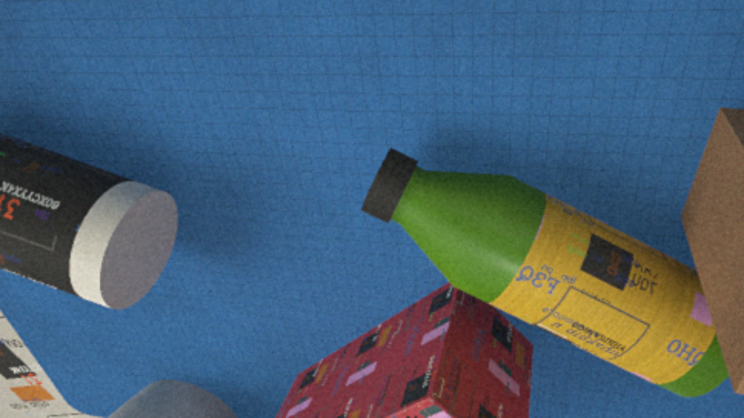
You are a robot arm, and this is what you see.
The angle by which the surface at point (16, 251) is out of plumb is 81 deg.
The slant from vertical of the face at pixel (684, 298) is 29 deg.
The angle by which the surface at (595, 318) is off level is 9 deg.
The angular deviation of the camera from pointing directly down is 36 deg.
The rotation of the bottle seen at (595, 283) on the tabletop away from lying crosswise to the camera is 20 deg.
